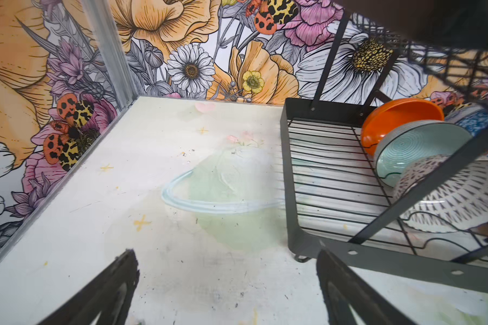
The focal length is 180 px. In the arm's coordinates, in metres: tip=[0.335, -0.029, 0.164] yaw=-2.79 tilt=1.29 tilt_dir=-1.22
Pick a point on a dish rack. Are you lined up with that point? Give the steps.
Dish rack: at (343, 212)
Going straight down, the gripper lands at: (222, 317)
Gap right in the picture ~ 0.185 m
Gap up in the picture ~ 0.115 m
Picture right, in the arm's axes = (cos(yaw), sin(yaw)) = (cos(-2.79), sin(-2.79)) = (-0.939, -0.344)
Picture up, in the arm's axes = (-sin(yaw), cos(yaw)) = (0.344, -0.939)
Move = gap right * picture right + gap up * picture up = 0.185 * (-0.939, -0.344) + 0.115 * (0.344, -0.939) = (-0.134, -0.172) m
Goal = tip + move = (0.335, -0.029) + (-0.134, -0.172) = (0.201, -0.201) m
Distance to move = sqrt((-0.134)**2 + (-0.172)**2) = 0.218 m
Lined up (within 0.02 m)? 0.218 >= 0.02, so no
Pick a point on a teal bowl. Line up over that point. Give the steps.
Teal bowl: at (421, 139)
Going straight down, the gripper lands at: (222, 317)
Gap right in the picture ~ 0.324 m
Gap up in the picture ~ 0.201 m
Picture right, in the arm's axes = (cos(yaw), sin(yaw)) = (cos(-2.79), sin(-2.79)) = (-0.939, -0.344)
Picture up, in the arm's axes = (-sin(yaw), cos(yaw)) = (0.344, -0.939)
Move = gap right * picture right + gap up * picture up = 0.324 * (-0.939, -0.344) + 0.201 * (0.344, -0.939) = (-0.235, -0.300) m
Goal = tip + move = (0.335, -0.029) + (-0.235, -0.300) = (0.100, -0.329) m
Distance to move = sqrt((-0.235)**2 + (-0.300)**2) = 0.381 m
Lined up to begin with (within 0.02 m)? 0.381 >= 0.02, so no
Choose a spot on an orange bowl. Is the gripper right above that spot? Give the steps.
Orange bowl: at (399, 112)
Going straight down, the gripper lands at: (222, 317)
Gap right in the picture ~ 0.315 m
Gap up in the picture ~ 0.254 m
Picture right, in the arm's axes = (cos(yaw), sin(yaw)) = (cos(-2.79), sin(-2.79)) = (-0.939, -0.344)
Picture up, in the arm's axes = (-sin(yaw), cos(yaw)) = (0.344, -0.939)
Move = gap right * picture right + gap up * picture up = 0.315 * (-0.939, -0.344) + 0.254 * (0.344, -0.939) = (-0.208, -0.347) m
Goal = tip + move = (0.335, -0.029) + (-0.208, -0.347) = (0.127, -0.376) m
Distance to move = sqrt((-0.208)**2 + (-0.347)**2) = 0.405 m
Lined up (within 0.02 m)? 0.405 >= 0.02, so no
